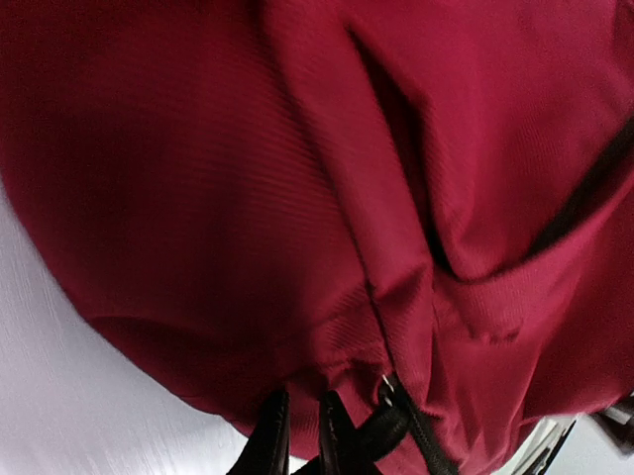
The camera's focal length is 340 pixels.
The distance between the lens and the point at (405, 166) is 3.0 in.
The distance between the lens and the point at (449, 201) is 3.2 in.
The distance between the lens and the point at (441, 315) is 4.0 in.
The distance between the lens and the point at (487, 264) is 3.7 in.
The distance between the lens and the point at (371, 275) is 3.2 in.
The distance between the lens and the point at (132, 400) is 2.8 in.
